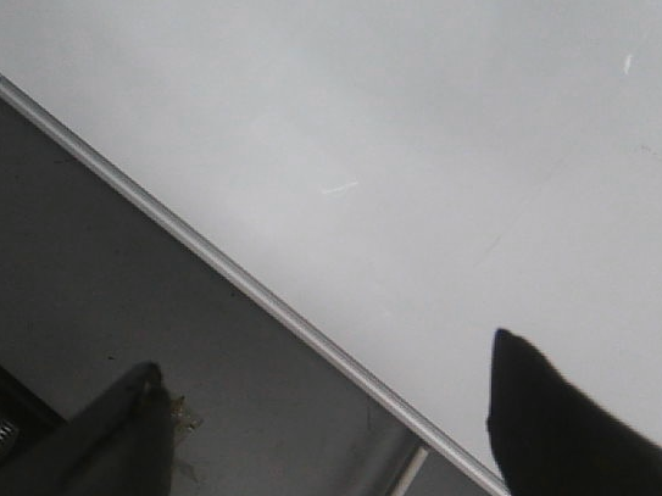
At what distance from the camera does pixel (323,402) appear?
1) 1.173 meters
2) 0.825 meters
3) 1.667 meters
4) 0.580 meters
1) 1.173 meters
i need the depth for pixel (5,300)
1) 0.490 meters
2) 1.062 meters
2) 1.062 meters
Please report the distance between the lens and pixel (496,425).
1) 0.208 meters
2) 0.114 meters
2) 0.114 meters
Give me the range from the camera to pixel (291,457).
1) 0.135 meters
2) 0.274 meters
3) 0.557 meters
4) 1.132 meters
4) 1.132 meters
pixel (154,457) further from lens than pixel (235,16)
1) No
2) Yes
1) No
